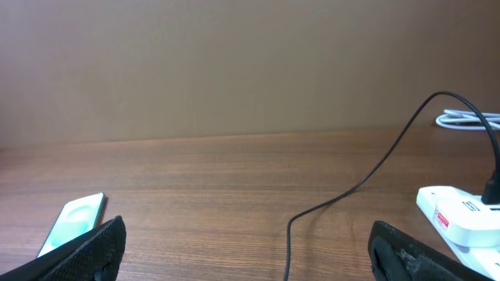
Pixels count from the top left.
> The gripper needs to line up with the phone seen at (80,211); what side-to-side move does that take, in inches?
Left by 11.0 in.
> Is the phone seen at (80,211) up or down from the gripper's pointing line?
Down.
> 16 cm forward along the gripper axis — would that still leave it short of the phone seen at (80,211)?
Yes.
